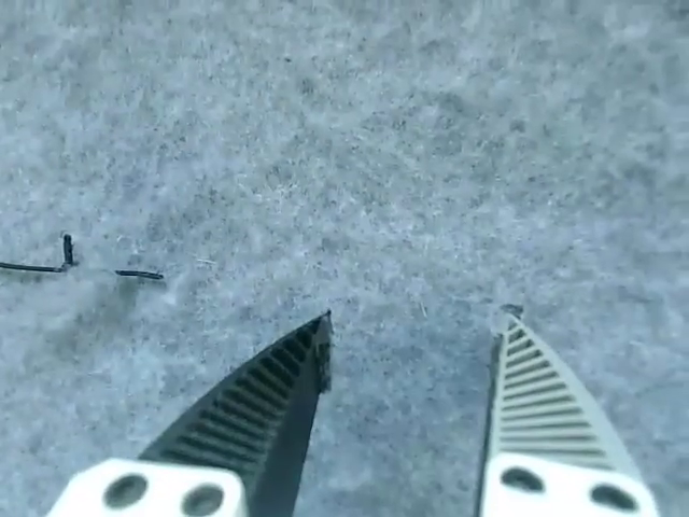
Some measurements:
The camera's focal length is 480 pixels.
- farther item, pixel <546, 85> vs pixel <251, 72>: pixel <251, 72>
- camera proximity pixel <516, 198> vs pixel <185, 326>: pixel <516, 198>
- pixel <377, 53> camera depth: 135mm
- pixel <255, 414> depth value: 95mm
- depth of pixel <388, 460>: 132mm
